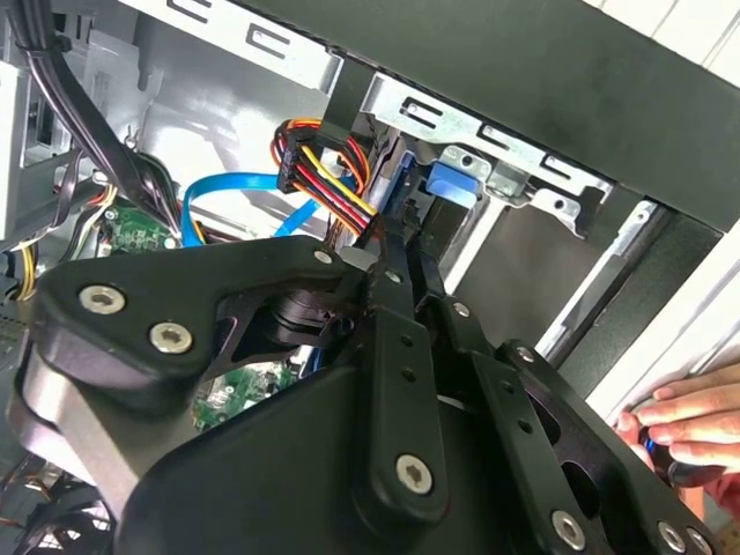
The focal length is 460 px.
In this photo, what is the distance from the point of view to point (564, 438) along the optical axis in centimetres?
10.1

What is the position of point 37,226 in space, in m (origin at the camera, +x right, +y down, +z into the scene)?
(-0.169, -0.025, 0.232)

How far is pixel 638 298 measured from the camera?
6.09 inches

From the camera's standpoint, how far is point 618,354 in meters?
0.165

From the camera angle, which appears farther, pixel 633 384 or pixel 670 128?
pixel 633 384

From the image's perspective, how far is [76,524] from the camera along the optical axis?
0.335 m

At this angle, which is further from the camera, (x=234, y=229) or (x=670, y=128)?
(x=234, y=229)

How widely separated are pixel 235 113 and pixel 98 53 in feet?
0.281

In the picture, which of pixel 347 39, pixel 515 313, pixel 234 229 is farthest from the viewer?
pixel 234 229

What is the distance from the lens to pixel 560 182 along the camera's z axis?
14.4 centimetres

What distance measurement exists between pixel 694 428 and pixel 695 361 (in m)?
0.060

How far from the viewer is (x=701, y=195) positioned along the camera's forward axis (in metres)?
0.139

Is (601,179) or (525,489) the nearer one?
(525,489)

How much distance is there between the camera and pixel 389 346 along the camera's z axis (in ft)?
0.284

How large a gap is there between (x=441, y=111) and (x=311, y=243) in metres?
0.057

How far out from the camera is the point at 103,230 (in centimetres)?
31.1

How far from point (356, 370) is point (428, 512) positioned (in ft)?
0.105

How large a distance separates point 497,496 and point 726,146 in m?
0.126

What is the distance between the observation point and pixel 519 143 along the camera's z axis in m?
0.137

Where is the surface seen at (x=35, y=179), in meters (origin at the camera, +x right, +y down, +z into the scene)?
(-0.162, -0.047, 0.222)

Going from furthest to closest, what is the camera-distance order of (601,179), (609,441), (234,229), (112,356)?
(234,229) → (601,179) → (609,441) → (112,356)

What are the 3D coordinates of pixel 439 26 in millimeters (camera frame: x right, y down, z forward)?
(19, -65, 119)

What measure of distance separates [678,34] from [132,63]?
0.313m
